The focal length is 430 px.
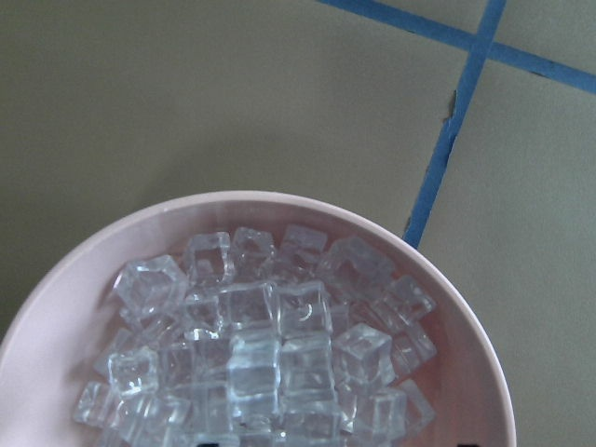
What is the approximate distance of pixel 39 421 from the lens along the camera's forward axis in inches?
7.42

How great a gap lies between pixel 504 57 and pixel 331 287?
17.1 cm

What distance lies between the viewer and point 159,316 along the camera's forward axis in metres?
0.202

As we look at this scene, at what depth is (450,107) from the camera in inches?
9.86

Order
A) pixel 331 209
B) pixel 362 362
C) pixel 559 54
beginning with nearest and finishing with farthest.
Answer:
pixel 331 209 < pixel 362 362 < pixel 559 54

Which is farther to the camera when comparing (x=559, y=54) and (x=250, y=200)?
(x=559, y=54)

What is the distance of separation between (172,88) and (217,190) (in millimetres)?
66

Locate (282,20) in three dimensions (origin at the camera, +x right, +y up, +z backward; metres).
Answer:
(-0.010, 0.118, -0.251)

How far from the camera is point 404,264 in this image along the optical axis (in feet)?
0.572

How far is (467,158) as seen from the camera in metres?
0.252

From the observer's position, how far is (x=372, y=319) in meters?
0.196

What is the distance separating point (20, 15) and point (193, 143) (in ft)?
0.421

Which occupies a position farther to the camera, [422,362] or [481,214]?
[481,214]

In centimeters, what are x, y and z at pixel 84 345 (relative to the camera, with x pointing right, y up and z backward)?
(-10.3, -5.9, -20.6)

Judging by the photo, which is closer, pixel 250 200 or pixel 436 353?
pixel 250 200

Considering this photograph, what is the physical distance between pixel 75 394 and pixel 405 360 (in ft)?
0.519

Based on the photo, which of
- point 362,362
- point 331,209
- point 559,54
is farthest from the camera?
point 559,54

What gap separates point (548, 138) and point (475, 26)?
7.7cm

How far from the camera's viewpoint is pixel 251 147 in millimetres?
254

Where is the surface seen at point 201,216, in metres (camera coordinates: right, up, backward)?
(-0.041, 0.002, -0.181)

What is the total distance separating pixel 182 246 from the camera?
0.684 ft

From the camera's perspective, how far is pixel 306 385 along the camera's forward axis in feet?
0.634

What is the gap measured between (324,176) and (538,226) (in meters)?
0.129
